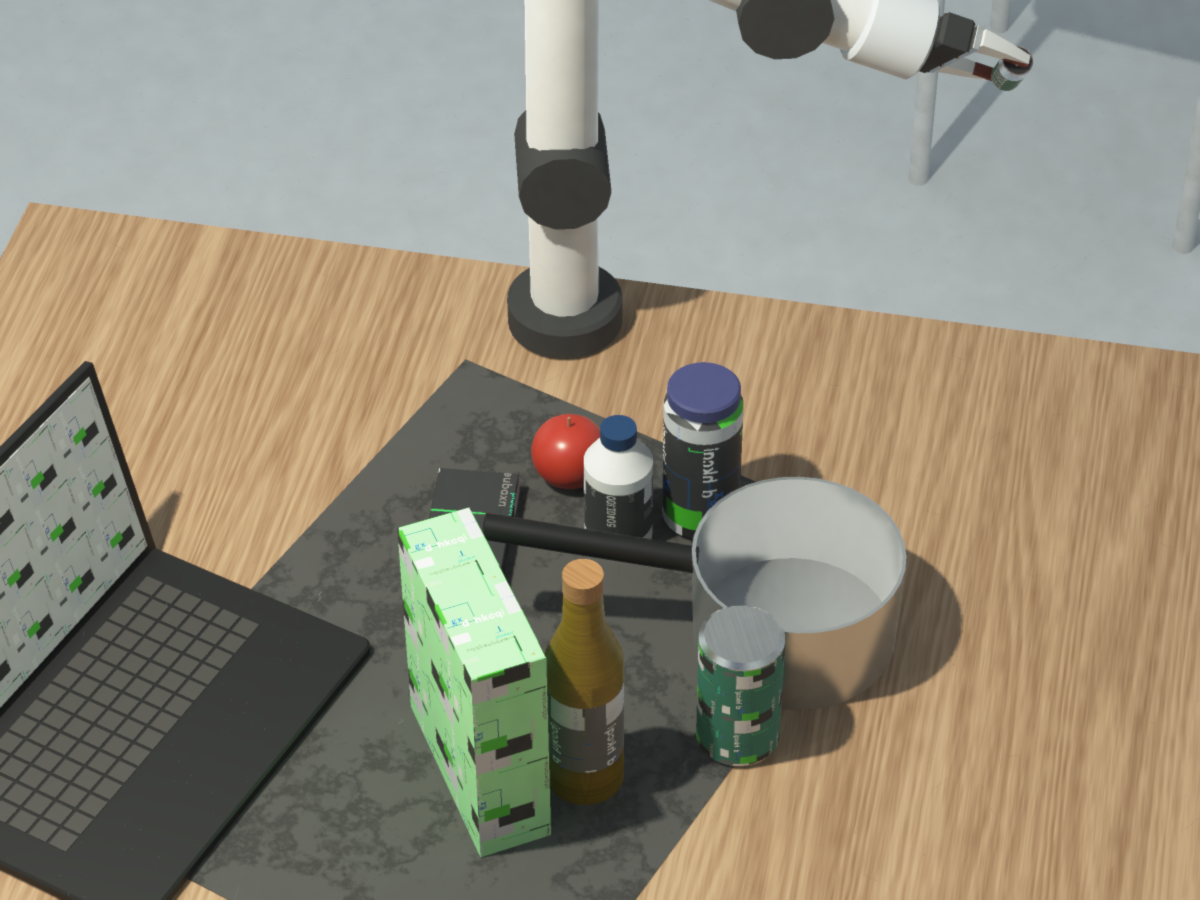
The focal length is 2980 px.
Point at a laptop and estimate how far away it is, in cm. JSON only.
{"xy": [131, 672], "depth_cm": 238.4}
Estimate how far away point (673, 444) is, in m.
2.43
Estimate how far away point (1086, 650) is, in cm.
241.4
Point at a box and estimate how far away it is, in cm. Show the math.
Position in the image: (476, 681)
Opposite edges: (465, 509), (491, 853)
Span in pixels = √((491 - 465)² + (853 - 509)²) = 345 px
Actual span ≈ 26.4 cm
Distance = focal length · actual span / span in pixels = 2980 · 26.4 / 345 = 228.0 cm
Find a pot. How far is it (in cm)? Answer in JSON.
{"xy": [776, 569], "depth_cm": 247.2}
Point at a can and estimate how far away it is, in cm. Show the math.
Position in the image: (739, 685)
Opposite edges: (697, 684), (782, 686)
Span in pixels = √((782 - 697)² + (686 - 684)²) = 85 px
Actual span ≈ 6.5 cm
Distance = focal length · actual span / span in pixels = 2980 · 6.5 / 85 = 227.9 cm
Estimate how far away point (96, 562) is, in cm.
241.6
